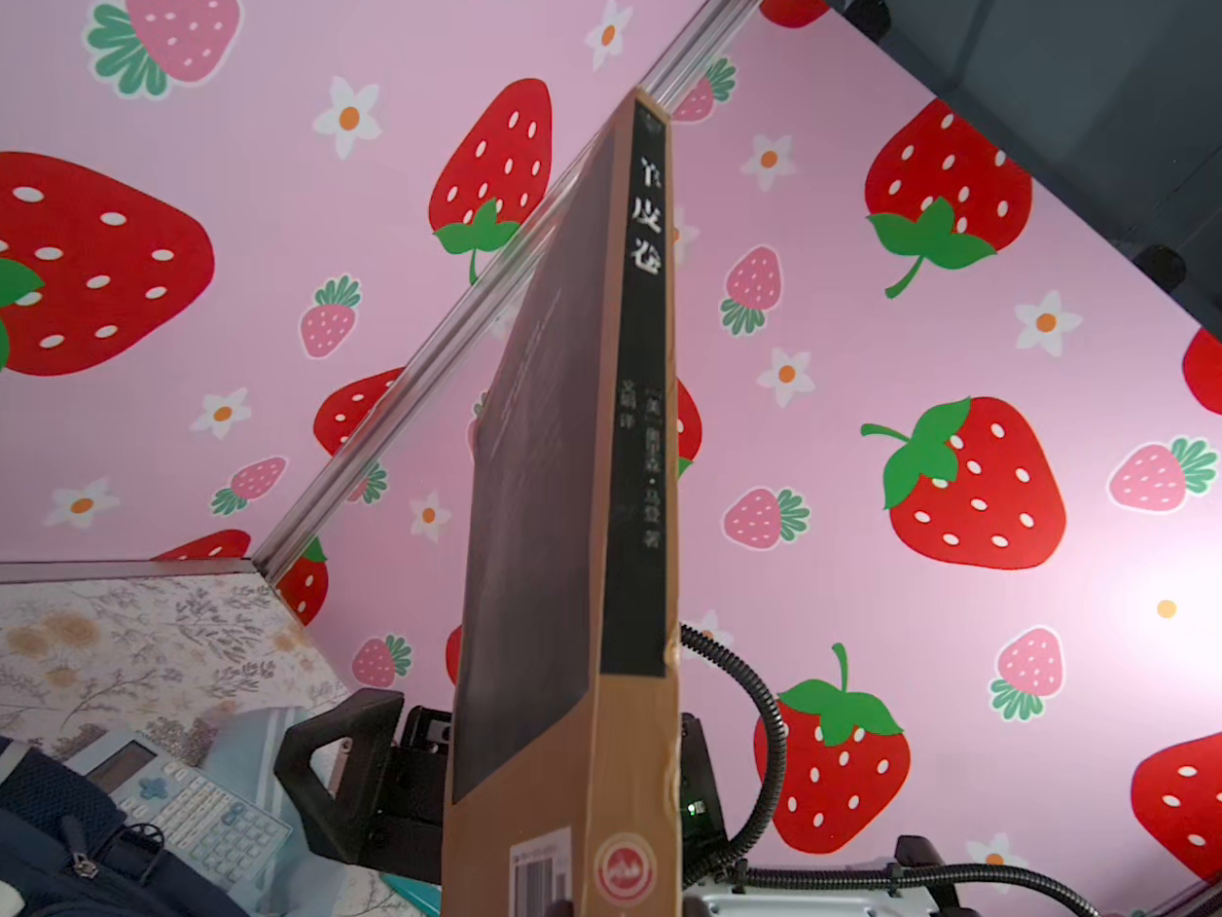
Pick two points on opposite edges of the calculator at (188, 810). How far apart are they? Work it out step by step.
Real size ≈ 16.6 cm
Endpoints: (92, 743), (266, 865)
Size in pixels = √((266 - 92)² + (865 - 743)²) = 213 px
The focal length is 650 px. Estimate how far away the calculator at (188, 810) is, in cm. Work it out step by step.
Distance = focal length × real size / size in pixels = 650 × 16.6 / 213 = 50.7 cm
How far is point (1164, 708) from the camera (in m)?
0.675
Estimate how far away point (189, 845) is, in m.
0.498
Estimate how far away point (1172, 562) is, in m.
0.668
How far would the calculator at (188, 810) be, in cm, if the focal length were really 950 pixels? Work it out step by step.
Distance = focal length × real size / size in pixels = 950 × 16.6 / 213 = 74.0 cm
